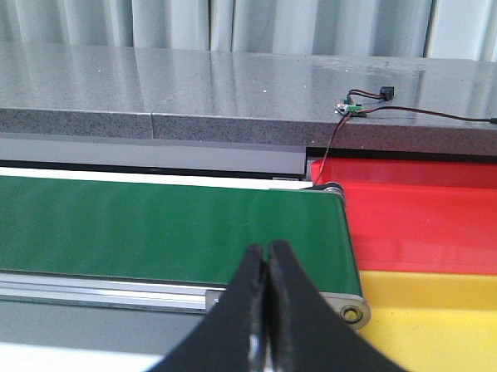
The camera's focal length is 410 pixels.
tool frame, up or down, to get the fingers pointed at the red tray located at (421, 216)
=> down
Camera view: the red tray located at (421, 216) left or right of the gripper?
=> right
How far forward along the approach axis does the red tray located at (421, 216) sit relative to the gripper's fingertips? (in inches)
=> 14
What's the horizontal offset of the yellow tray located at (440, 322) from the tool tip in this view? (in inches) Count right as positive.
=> 6
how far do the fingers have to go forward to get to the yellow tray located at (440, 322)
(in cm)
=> 19
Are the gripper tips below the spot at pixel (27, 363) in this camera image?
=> no
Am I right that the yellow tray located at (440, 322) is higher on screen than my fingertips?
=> no
